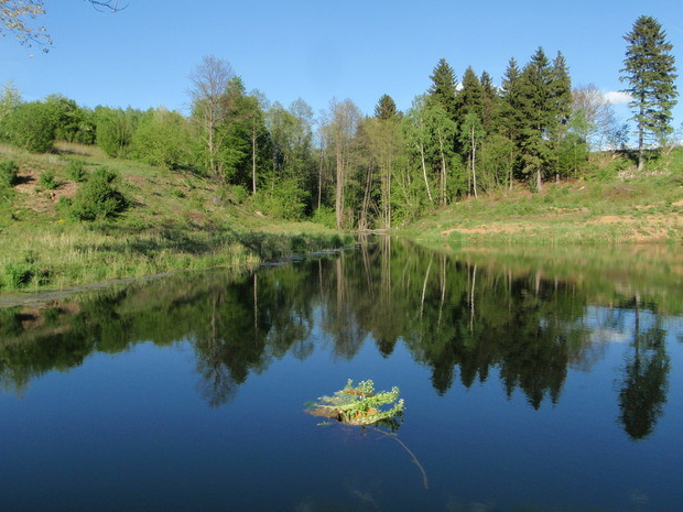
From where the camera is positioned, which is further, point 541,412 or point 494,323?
point 494,323

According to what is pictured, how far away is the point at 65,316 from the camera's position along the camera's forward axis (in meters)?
12.7

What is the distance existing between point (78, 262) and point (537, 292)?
16.7 meters

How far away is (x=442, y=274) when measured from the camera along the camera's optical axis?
74.2ft

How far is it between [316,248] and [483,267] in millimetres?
14943

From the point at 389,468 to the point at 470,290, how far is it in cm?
1321

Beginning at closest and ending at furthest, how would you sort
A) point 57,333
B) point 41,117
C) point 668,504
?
1. point 668,504
2. point 57,333
3. point 41,117

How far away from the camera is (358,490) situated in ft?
16.3

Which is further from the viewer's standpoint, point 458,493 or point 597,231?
point 597,231

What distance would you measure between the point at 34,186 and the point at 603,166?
56912mm

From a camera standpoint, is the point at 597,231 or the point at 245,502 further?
the point at 597,231

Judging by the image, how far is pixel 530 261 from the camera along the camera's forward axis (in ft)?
89.7

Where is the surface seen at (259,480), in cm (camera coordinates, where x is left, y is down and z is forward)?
(88, 242, 519)

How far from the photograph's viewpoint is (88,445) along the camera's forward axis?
6.06 m

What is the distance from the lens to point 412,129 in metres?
58.8

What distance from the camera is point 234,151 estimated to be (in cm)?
5468

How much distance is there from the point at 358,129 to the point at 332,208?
11.8 metres

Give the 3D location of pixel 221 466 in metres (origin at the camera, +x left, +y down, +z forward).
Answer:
(1.37, 2.40, 5.50)

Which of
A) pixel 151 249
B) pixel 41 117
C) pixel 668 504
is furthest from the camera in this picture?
pixel 41 117

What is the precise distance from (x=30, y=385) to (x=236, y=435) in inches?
168

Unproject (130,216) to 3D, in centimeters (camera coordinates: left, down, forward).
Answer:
(1283, -241, 2929)

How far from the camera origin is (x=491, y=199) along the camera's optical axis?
57027mm

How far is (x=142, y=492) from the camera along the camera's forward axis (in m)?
5.01
